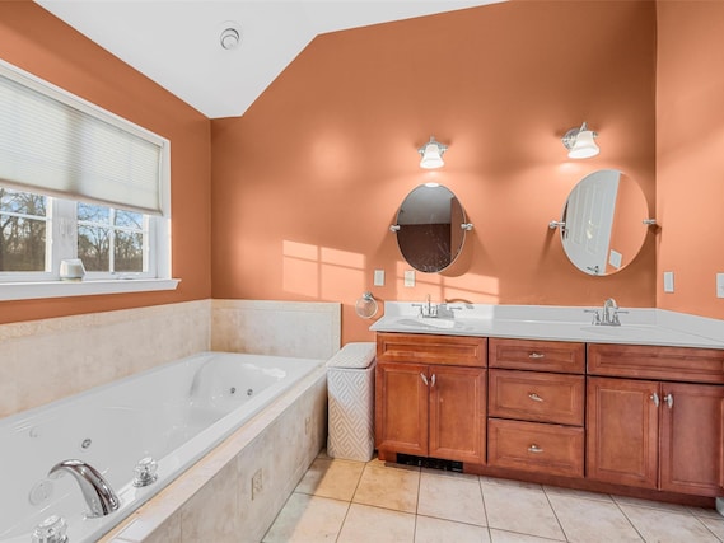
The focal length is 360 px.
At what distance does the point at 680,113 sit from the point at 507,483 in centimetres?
222

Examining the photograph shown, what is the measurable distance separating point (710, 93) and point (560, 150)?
699 millimetres

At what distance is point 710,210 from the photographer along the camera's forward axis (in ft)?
5.82

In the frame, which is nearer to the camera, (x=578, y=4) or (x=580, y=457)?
(x=580, y=457)

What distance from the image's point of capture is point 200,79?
251 centimetres

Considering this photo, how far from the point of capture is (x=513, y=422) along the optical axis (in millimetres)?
1873

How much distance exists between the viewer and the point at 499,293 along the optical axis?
2.40 metres

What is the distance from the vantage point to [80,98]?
6.18 ft

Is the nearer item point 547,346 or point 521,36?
point 547,346

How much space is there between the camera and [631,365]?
1739 mm

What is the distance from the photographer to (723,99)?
1.69 m

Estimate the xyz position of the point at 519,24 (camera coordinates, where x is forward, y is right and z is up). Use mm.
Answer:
(2360, 1036, 1623)

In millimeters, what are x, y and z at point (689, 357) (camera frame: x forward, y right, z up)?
(1671, 1510, -400)

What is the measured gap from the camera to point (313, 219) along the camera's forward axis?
2.74m

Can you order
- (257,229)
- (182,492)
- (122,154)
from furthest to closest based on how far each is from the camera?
(257,229) > (122,154) > (182,492)

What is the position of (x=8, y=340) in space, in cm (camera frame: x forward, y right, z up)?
(155, -157, -30)

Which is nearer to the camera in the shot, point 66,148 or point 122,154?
point 66,148

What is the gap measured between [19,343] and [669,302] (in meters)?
3.37

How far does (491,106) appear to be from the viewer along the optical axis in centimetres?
242

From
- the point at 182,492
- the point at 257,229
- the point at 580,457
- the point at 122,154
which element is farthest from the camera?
the point at 257,229

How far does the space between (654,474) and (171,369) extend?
2.72 m

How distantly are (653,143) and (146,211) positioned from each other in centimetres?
325

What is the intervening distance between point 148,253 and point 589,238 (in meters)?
2.96
